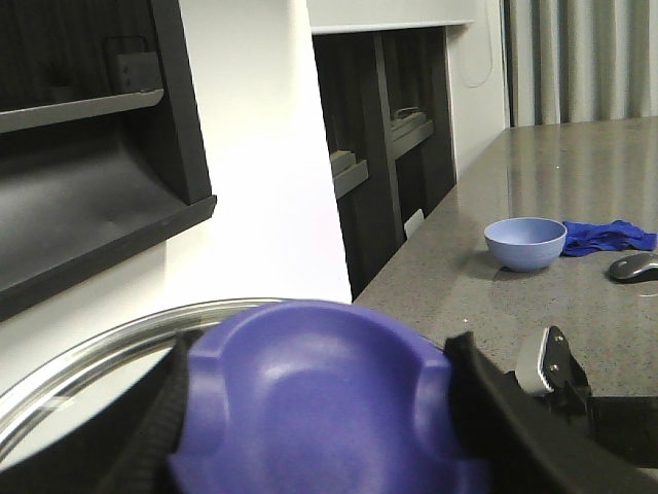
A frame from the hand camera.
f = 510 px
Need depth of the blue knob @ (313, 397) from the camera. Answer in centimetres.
10.9 centimetres

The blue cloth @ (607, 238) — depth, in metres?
1.023 metres

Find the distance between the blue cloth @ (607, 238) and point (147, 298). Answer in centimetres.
89.6 centimetres

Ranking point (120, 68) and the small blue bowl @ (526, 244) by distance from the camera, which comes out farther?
the small blue bowl @ (526, 244)

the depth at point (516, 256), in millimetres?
954 millimetres

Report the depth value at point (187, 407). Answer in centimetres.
9.6 centimetres

